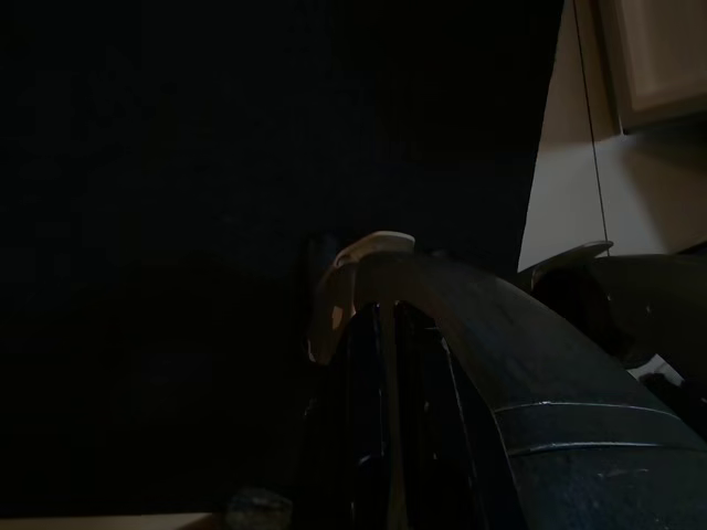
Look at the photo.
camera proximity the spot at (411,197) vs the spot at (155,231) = The spot at (155,231).
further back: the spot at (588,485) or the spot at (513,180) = The spot at (513,180).
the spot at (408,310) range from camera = 10.1 cm.
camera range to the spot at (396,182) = 61.5 cm.
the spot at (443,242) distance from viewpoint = 64.4 cm.
